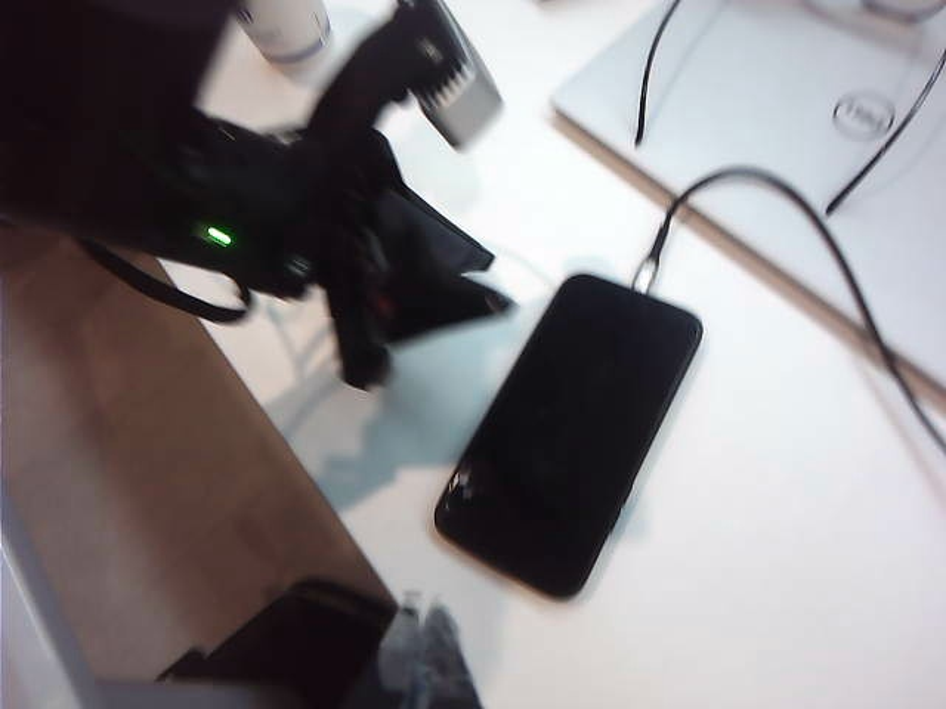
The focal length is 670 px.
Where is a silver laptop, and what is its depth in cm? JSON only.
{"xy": [828, 164], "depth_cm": 36.9}
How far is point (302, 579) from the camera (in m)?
1.11
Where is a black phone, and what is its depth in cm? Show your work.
Position in the image: (569, 429)
Edges: (498, 570), (640, 292)
Apparent size = sqrt((640 - 498)^2 + (570 - 292)^2) = 312 px
Physical size ≈ 16.1 cm
Depth = focal length * physical size / apparent size = 670 * 16.1 / 312 = 34.6 cm
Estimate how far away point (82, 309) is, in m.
1.40
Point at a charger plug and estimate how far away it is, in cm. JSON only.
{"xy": [646, 272], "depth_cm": 37.4}
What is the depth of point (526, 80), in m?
0.45
